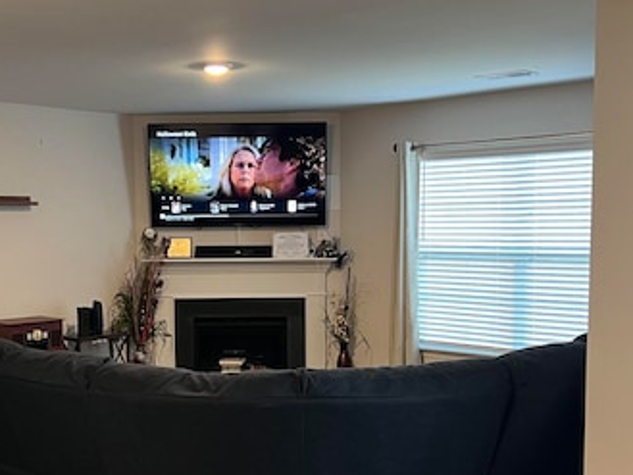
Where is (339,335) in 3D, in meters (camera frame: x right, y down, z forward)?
(0.18, 0.78, 7.34)

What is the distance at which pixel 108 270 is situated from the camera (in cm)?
718

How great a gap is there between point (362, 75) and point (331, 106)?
150 cm

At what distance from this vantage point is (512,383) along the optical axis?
358 centimetres

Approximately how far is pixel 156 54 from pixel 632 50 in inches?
91.4

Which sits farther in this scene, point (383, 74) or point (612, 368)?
point (383, 74)

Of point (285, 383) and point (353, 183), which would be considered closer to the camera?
point (285, 383)

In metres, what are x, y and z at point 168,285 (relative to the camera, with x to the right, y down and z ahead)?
(-1.17, 0.38, 7.23)

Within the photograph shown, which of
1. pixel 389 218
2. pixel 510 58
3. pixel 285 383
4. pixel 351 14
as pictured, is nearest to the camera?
pixel 285 383

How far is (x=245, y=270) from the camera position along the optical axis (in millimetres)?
7238

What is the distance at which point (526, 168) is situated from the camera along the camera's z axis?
6.56 m

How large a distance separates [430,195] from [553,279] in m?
1.16

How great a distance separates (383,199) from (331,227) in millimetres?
495

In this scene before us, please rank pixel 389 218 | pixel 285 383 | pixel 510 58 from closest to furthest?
1. pixel 285 383
2. pixel 510 58
3. pixel 389 218

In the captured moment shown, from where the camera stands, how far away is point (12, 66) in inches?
198

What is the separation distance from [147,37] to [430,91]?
2.60 meters

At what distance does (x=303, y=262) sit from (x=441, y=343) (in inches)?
48.5

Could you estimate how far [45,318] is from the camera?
21.6ft

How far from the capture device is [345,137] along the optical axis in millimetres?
7410

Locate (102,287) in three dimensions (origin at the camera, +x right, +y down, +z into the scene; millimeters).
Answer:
(-1672, 390, 7142)

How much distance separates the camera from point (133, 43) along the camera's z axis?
446cm

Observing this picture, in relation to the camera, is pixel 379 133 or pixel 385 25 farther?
pixel 379 133

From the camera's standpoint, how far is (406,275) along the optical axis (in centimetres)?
706
